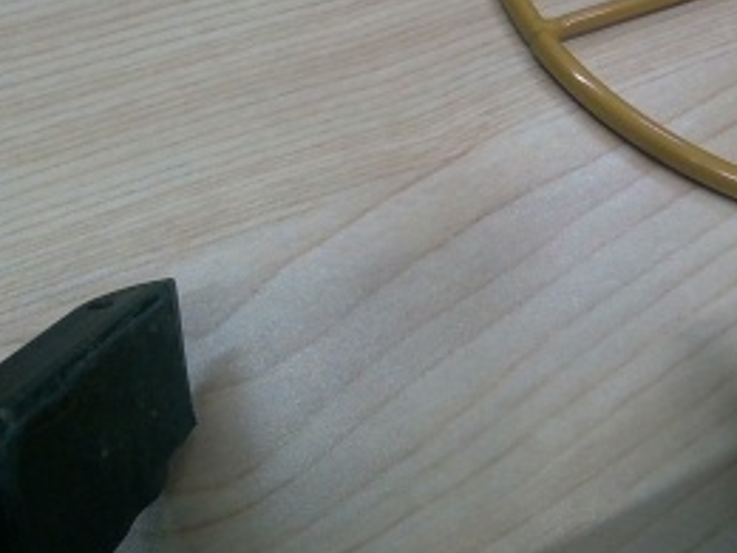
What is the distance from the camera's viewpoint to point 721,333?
108 mm

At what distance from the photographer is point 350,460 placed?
0.10m

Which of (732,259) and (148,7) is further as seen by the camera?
(148,7)

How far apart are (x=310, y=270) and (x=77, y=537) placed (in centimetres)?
6.3

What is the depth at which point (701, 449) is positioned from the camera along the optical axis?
0.330ft

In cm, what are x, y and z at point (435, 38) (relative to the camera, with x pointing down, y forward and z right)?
(-5.5, 14.3, 1.6)

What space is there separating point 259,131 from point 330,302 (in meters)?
0.04

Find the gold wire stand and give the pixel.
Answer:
(729,177)

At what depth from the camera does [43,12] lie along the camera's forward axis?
0.15 m

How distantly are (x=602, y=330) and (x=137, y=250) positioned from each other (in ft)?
0.29

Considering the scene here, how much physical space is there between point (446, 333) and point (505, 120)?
50mm

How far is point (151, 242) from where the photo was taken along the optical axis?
12.4cm

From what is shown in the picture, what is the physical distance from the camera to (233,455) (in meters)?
0.10

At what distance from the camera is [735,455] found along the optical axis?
99 mm

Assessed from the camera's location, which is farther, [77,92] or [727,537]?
[77,92]

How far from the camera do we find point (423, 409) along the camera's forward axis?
0.352ft

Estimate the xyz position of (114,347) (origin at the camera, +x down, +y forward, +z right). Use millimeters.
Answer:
(8, 75, -30)
